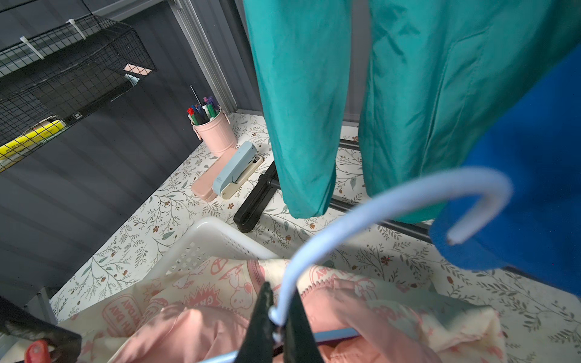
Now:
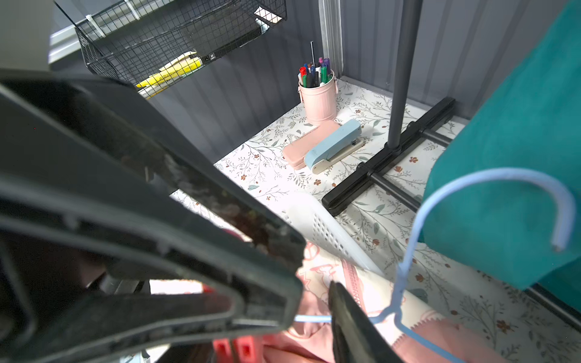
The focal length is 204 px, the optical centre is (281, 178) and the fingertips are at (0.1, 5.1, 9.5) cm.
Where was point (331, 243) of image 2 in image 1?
[243, 253]
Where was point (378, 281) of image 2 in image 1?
[277, 263]
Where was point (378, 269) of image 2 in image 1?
[276, 255]
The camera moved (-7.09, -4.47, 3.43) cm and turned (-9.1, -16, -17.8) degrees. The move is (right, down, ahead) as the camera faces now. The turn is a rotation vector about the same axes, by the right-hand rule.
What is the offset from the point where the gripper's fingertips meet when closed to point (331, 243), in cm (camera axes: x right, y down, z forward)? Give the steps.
Same point in image 1: (243, 253)
Lens distortion: small
Without the rotation = (243, 253) rotated by (9.1, 16, 17.8) degrees = (285, 211)
Parallax in x = 285 - 331 = -46 px
Pixels from centre = 285 - 281 = 4 px
Depth = (focal length * move right - pixels from centre * move ahead) / parallax = (204 * (-7.09) - 4 * 3.43) / (-46) = (-1446.36 - 13.72) / (-46) = -1460.08 / (-46) = 31.7 cm
Right of the camera ~ 7.8 cm
Down from the camera ~ 9.5 cm
Offset = (right, down, depth) - fingertips = (7.8, 9.5, 31.7) - (0.1, 5.1, 9.5) = (7.7, 4.4, 22.2) cm
Between the fingers? no
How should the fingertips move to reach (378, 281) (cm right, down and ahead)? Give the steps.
Same point in image 1: (277, 263)
Lens distortion: small
Without the rotation = (277, 263) rotated by (9.1, 16, 17.8) degrees = (313, 232)
Parallax in x = 313 - 378 = -65 px
Pixels from centre = 313 - 281 = 32 px
Depth = (focal length * move right - pixels from centre * move ahead) / parallax = (204 * (-7.09) - 32 * 3.43) / (-65) = (-1446.36 - 109.76) / (-65) = -1556.12 / (-65) = 23.9 cm
Right of the camera ~ 11.5 cm
Down from the camera ~ 11.3 cm
Offset = (right, down, depth) - fingertips = (11.5, 11.3, 23.9) - (0.1, 5.1, 9.5) = (11.4, 6.2, 14.4) cm
Between the fingers? no
